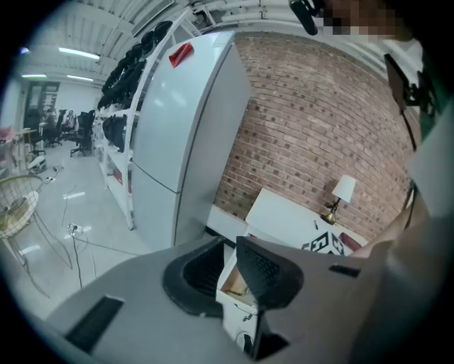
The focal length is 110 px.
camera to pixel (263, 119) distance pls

81 cm.

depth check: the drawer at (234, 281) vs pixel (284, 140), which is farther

Pixel (284, 140).

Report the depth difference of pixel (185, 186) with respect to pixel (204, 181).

-18 cm.

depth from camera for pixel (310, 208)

78 cm.

